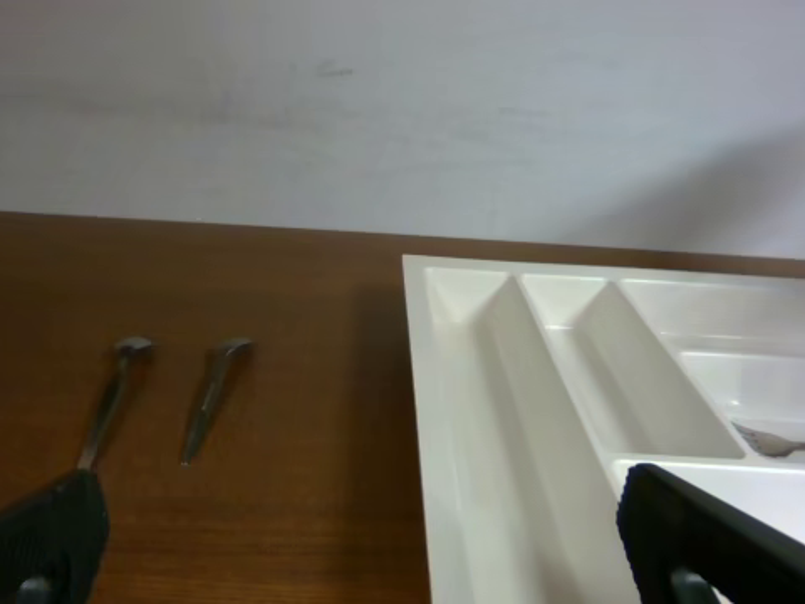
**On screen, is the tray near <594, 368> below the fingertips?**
no

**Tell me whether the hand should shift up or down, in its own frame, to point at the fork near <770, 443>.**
down

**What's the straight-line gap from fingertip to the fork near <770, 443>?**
about 378 millimeters

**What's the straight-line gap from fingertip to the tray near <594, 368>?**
about 379 millimeters

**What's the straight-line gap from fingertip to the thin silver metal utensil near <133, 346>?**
about 357 millimeters

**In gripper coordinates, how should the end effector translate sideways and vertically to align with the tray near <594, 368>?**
right 179 millimeters, then down 162 millimeters

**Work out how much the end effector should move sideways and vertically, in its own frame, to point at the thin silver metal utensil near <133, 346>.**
left 176 millimeters, then down 136 millimeters

